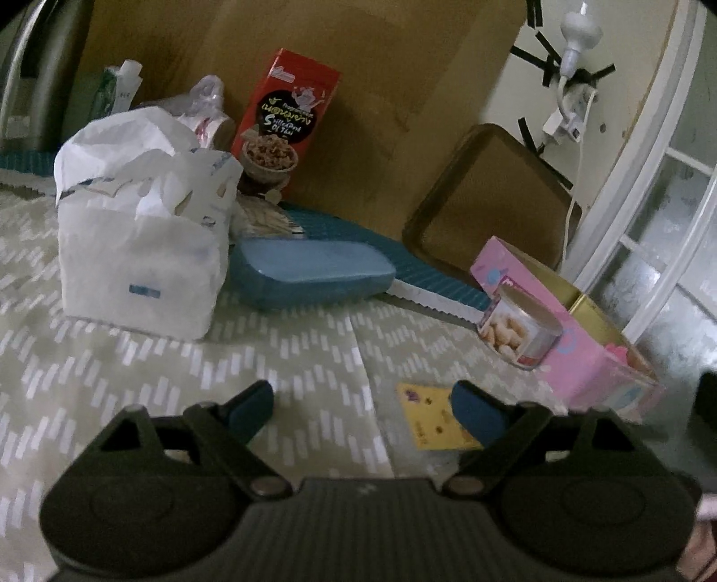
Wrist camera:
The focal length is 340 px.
Where along the depth axis is the smooth blue case at (309,273), counting from the camera? Round it.
Answer: 21 centimetres
How far from the camera would you say the spot at pixel (205,449) is? Round it.
Answer: 7 centimetres
Given 100 centimetres, is the spot at pixel (598,79) nearer the camera than that?
Answer: yes
Which of the soft tissue pack at (138,250) and the patterned tablecloth at (287,353) is at the greater distance from the camera?
Answer: the patterned tablecloth
